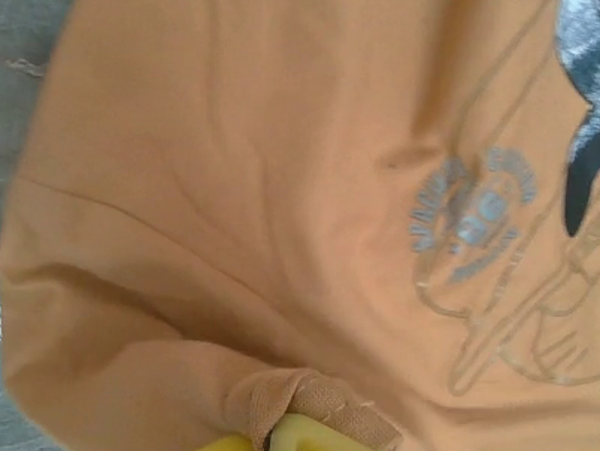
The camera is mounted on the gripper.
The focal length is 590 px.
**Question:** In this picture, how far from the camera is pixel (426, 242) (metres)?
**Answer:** 0.205

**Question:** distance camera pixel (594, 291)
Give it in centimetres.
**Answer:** 23.5

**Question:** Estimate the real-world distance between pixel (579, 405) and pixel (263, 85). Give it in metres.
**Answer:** 0.186

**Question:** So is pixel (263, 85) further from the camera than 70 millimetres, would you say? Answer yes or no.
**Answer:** yes

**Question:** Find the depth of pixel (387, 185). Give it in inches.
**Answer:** 7.8

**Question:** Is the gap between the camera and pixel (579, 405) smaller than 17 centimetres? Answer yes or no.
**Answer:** no

